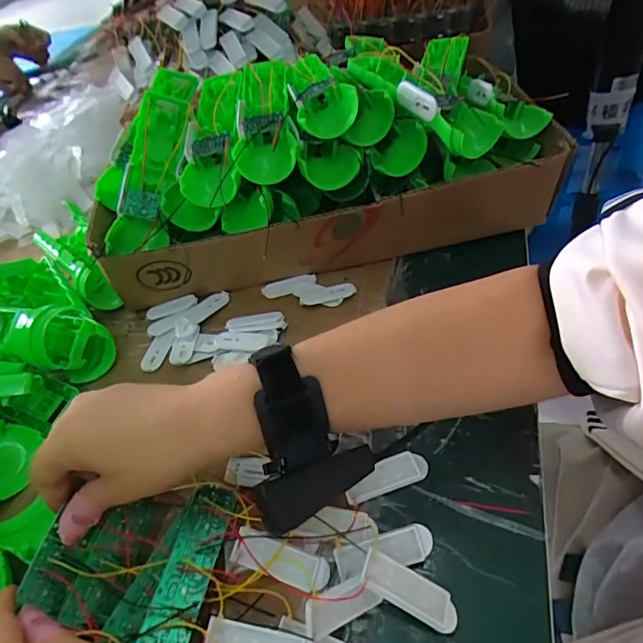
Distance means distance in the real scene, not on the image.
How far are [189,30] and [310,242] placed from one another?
0.381 metres

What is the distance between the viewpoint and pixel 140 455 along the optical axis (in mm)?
248

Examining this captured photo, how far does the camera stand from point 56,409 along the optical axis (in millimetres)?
386

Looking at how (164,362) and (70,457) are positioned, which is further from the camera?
(164,362)

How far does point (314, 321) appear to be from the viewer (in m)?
0.410

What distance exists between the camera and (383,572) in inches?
10.23

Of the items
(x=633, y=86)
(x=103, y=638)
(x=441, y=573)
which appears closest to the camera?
(x=103, y=638)

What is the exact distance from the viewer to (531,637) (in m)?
0.250

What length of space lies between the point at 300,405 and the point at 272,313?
0.176m

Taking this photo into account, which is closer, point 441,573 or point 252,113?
point 441,573

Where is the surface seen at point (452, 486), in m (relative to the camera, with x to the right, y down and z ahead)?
(0.086, 0.108, 0.307)

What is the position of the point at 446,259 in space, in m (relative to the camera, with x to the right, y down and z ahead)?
(0.120, -0.060, 0.453)

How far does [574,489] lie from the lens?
44.1 cm

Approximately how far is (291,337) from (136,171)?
20.8cm

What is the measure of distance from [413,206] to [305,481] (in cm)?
24.3

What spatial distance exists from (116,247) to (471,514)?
357mm

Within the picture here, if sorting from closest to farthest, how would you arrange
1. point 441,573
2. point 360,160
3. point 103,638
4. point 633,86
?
1. point 103,638
2. point 441,573
3. point 360,160
4. point 633,86

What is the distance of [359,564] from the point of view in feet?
0.902

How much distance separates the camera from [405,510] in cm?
30.2

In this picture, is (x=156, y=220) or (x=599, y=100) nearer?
(x=156, y=220)

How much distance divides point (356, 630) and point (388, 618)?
0.019 metres

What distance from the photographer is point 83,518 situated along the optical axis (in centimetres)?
27.6

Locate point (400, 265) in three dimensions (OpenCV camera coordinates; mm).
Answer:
(74, -53, 446)
